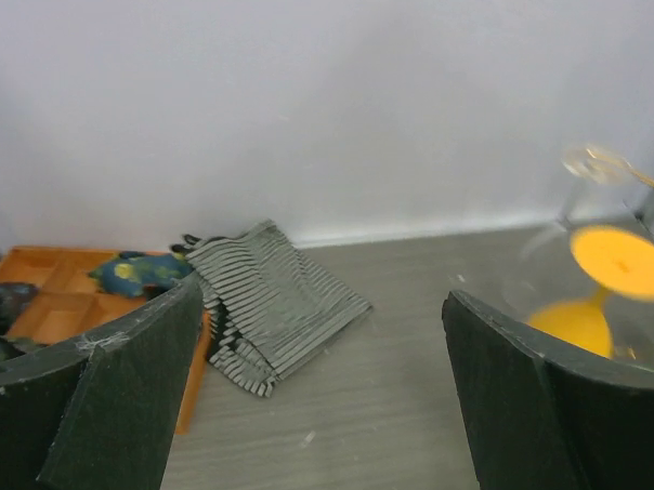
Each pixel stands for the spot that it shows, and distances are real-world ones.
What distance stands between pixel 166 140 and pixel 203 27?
0.17m

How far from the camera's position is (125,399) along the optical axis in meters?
0.09

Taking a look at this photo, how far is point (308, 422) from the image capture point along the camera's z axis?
1.721 feet

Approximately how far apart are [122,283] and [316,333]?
276mm

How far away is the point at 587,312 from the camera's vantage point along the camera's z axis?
358 millimetres

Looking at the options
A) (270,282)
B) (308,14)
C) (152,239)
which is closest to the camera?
(308,14)

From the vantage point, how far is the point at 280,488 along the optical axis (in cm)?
47.1

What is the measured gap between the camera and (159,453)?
11.2 centimetres

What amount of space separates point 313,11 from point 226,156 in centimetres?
23.5

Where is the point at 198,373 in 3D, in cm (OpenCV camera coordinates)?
(-16.7, 16.8, 55.2)

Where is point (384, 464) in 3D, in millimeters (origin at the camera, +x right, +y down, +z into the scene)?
(67, 255, 489)

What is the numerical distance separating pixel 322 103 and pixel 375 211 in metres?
0.23

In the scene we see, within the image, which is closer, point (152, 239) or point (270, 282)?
point (270, 282)

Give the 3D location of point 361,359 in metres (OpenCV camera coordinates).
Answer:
(0.047, 0.159, 0.587)

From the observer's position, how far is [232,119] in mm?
596

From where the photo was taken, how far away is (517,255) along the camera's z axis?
2.416 ft

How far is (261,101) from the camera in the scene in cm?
58.4

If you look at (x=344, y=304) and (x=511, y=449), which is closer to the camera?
(x=511, y=449)

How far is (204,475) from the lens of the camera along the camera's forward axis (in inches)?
18.86

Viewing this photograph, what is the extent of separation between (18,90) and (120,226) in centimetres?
23.6

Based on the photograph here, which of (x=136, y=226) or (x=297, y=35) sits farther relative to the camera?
(x=136, y=226)

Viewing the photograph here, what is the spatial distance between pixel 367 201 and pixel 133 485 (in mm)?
660

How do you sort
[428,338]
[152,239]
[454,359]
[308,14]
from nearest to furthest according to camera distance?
1. [454,359]
2. [308,14]
3. [428,338]
4. [152,239]
